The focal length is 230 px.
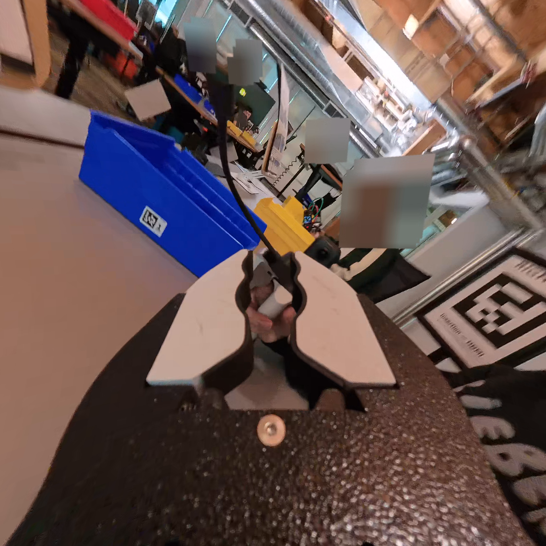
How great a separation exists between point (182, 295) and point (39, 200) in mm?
332

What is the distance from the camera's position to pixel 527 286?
1.756 feet

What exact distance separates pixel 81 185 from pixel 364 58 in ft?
16.77

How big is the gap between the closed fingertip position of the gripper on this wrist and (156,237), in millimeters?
304

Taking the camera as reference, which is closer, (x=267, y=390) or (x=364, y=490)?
(x=364, y=490)

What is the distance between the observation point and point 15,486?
0.444 feet

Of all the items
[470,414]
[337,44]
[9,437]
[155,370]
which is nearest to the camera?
[155,370]

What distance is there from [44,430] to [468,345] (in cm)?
76.5

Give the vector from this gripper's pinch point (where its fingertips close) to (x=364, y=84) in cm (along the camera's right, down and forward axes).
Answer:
(177.2, -366.3, 431.0)

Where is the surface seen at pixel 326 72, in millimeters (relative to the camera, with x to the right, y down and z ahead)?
(1117, -4198, 4799)

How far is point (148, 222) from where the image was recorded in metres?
0.37

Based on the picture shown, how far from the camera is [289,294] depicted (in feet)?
0.92

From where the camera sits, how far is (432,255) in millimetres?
3660

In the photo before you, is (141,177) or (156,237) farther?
(156,237)

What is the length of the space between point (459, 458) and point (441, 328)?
74.3cm

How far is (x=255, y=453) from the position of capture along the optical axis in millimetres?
45

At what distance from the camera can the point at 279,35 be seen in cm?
498.1

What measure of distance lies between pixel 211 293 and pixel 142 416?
0.05 metres

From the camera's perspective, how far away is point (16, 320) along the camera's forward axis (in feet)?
0.62

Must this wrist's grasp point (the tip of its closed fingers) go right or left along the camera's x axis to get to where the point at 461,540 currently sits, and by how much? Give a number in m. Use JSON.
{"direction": "right", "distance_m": 0.030}

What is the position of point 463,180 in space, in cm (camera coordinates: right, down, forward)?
(342.5, -166.5, 412.1)

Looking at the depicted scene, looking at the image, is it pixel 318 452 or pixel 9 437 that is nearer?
pixel 318 452

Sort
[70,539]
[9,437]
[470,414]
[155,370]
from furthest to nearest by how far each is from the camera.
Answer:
[470,414]
[9,437]
[155,370]
[70,539]

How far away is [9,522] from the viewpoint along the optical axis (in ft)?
0.42

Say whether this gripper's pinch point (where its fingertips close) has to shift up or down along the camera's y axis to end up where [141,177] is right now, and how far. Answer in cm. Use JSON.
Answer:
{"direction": "up", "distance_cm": 12.9}

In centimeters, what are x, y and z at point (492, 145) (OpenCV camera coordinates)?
(288.7, -167.3, 301.1)

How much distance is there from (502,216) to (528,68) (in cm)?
191.6
